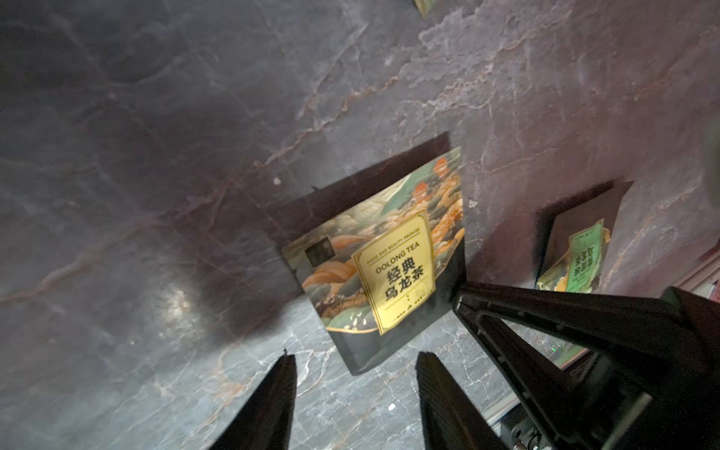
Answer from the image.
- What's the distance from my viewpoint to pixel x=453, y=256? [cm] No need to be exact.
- 13 cm
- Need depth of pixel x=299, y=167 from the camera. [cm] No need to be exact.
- 9 cm
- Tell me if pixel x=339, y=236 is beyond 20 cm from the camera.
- no
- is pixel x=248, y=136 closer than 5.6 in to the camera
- yes
